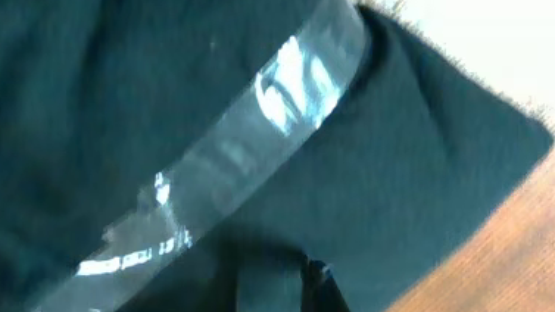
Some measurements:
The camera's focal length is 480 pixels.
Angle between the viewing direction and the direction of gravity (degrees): 35
